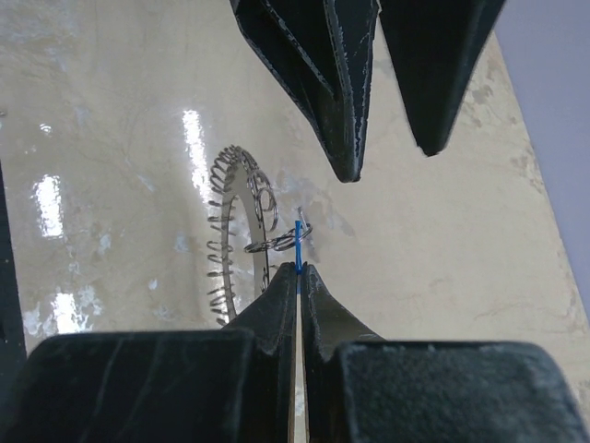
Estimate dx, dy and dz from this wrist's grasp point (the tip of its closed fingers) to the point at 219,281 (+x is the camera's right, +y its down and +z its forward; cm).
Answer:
(-8.3, 3.7, 22.3)

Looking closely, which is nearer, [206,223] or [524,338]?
[206,223]

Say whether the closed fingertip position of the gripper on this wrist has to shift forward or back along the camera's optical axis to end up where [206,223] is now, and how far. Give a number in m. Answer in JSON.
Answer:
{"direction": "forward", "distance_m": 0.229}

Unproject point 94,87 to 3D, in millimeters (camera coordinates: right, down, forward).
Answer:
(-212, -143, 366)

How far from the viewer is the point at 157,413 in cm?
3.0

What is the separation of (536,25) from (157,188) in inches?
23.88

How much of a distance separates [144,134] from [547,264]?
0.580 meters

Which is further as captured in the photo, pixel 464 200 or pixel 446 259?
pixel 464 200

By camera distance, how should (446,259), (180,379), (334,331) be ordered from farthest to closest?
1. (446,259)
2. (334,331)
3. (180,379)

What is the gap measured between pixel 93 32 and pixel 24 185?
0.176 m

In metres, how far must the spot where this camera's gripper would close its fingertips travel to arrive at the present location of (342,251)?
0.282

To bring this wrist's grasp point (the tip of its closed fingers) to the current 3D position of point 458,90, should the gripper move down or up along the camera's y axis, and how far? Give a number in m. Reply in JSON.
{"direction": "up", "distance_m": 0.068}

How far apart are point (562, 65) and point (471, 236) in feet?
0.970

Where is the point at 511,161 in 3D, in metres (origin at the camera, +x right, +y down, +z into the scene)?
(0.324, -0.101, 0.559)

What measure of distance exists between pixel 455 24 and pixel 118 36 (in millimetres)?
388

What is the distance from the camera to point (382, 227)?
0.453 m

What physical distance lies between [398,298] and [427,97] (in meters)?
0.336

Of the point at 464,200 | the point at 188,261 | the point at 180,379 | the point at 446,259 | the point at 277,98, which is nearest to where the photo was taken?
the point at 180,379

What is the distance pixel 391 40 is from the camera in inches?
5.81

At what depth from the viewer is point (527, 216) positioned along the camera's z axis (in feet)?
1.797

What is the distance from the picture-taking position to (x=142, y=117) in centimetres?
37.7

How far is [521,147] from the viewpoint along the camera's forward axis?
22.57 inches

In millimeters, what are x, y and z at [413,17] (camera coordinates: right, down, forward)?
(41, -78, 134)

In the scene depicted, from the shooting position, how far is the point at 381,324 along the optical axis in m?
0.426

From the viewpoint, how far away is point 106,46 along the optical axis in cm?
37.8

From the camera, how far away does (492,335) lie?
48.0cm

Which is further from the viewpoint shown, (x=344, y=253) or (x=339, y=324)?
(x=344, y=253)
